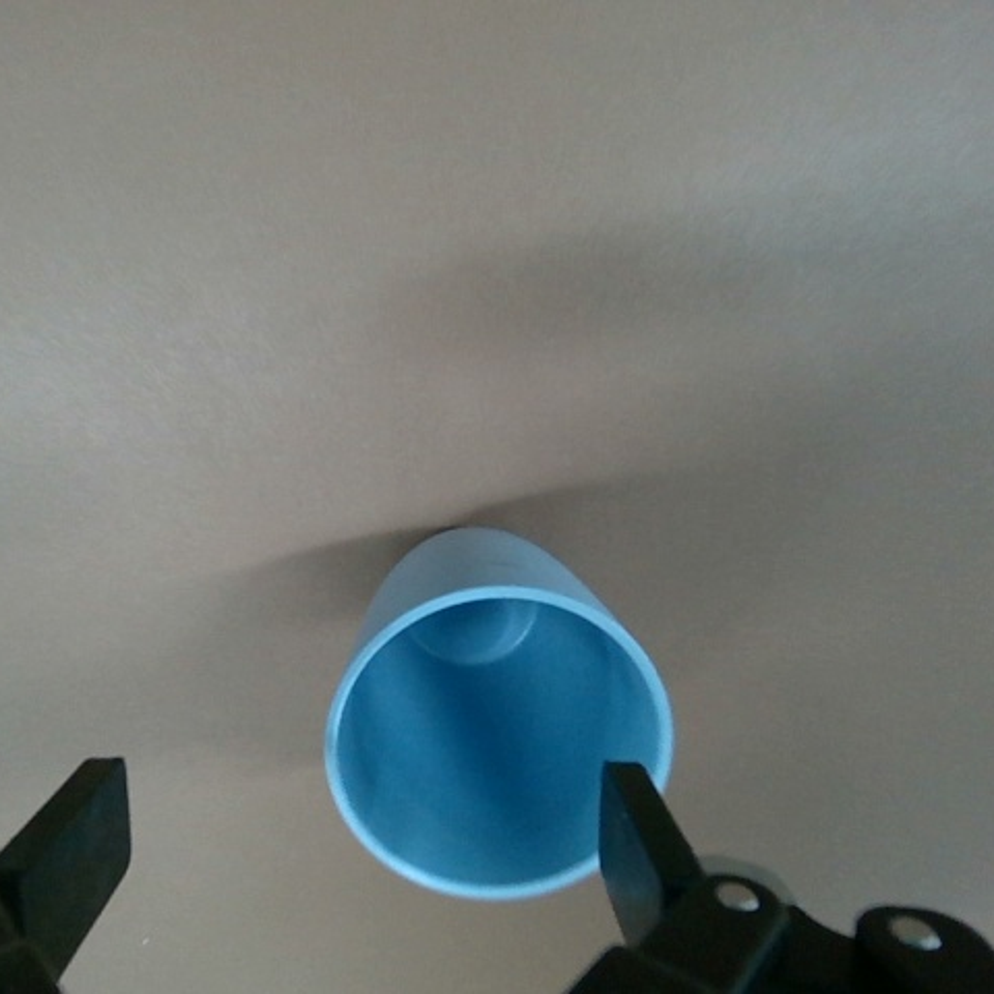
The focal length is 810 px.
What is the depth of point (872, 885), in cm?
30.0
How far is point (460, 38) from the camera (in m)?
0.24
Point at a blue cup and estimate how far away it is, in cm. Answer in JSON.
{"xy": [487, 694], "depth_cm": 26.0}
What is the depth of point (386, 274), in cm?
25.1
